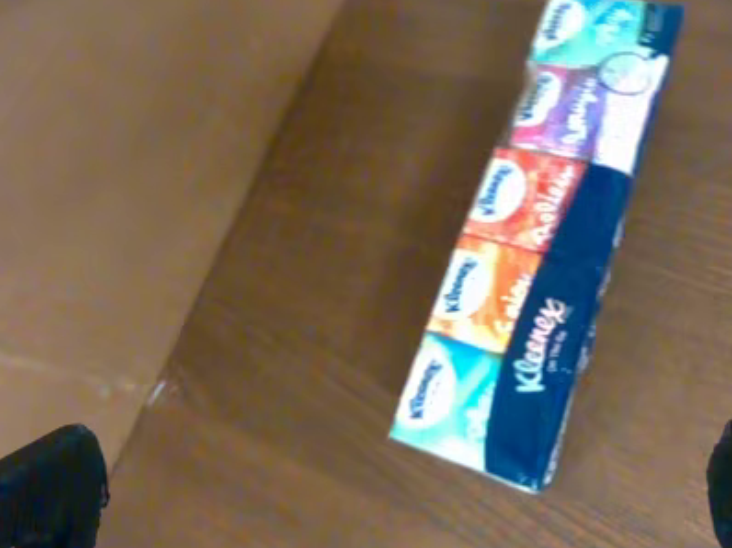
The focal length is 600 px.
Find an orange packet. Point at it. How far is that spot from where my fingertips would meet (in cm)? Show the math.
Where the fingertips would meet: pixel (413, 457), depth ≈ 9.5 cm
Orange packet: pixel (490, 273), depth ≈ 29.5 cm
Forward = object depth - fingertip depth = 29.5 - 9.5 = 20.0 cm
Right of the fingertips ≈ 3.6 cm
Down from the fingertips ≈ -2.1 cm
Straight-line distance = sqrt(forward^2 + right^2 + down^2) = sqrt(20.0^2 + 3.6^2 + (-2.1)^2) = 20.4 cm
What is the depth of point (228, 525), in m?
0.351
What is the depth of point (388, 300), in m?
0.373
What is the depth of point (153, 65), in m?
0.345
